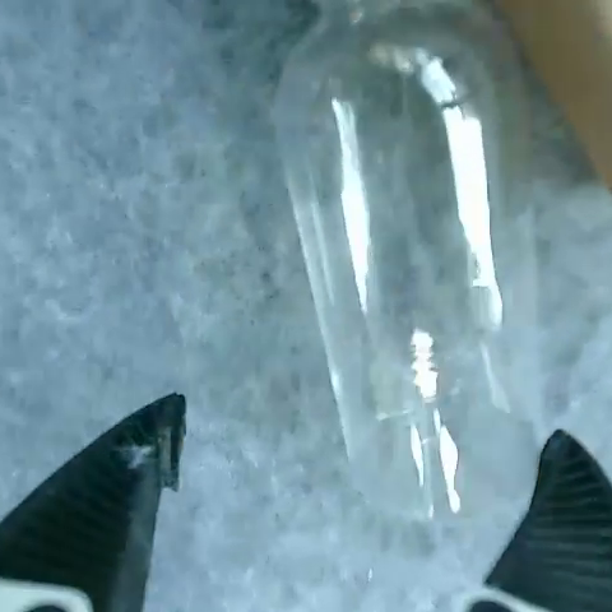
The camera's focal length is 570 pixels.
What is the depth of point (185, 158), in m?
0.124
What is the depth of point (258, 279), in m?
0.133
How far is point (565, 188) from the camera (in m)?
0.124
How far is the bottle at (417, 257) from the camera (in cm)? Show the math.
True size ~ 5.0 cm
Edges: (308, 266), (533, 248)
Apparent size = sqrt((533 - 308)**2 + (266 - 248)**2) = 226 px
Depth = focal length * true size / apparent size = 570 * 5.0 / 226 = 12.6 cm
